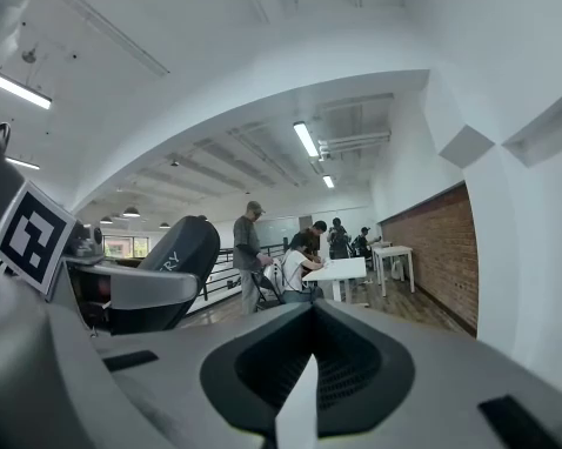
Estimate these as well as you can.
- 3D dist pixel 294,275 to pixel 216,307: 1.77 meters
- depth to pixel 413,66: 0.65 meters
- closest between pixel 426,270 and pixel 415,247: pixel 426,270
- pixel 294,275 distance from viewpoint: 1.96 meters
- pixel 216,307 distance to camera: 2.91 meters
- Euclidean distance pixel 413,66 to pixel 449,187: 0.98 meters
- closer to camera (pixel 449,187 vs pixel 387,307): pixel 449,187
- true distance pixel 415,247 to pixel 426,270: 0.44 meters
